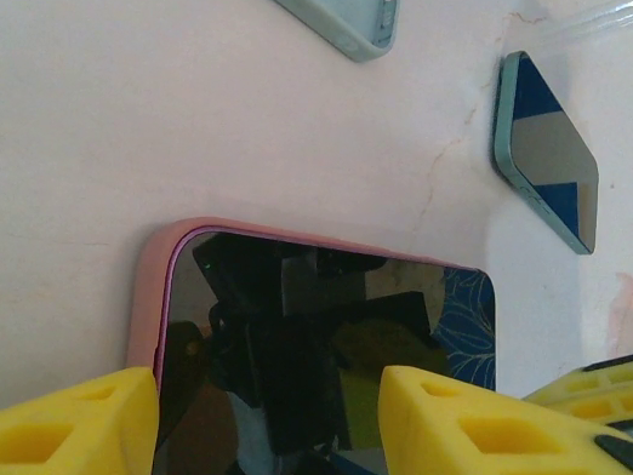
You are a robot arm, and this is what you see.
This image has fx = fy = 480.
[request] I need the distance from the fingertips to the phone.
[reply] Approx. 24.0 cm.
